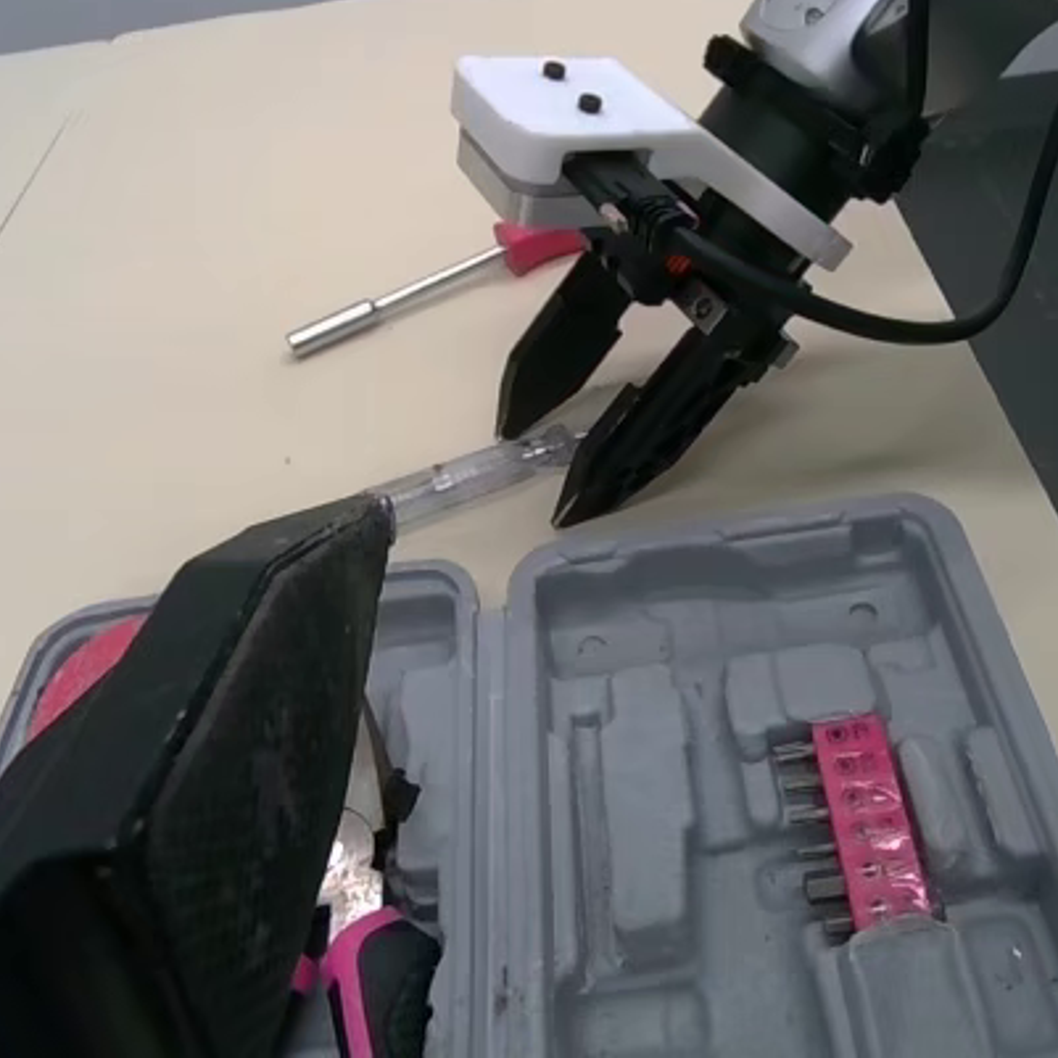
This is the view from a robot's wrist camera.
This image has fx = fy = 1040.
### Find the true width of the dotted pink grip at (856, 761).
1.6 cm

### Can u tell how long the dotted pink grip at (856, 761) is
4.2 cm

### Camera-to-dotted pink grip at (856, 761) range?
22.7 cm

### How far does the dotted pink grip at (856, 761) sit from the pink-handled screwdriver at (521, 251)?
23.5 cm

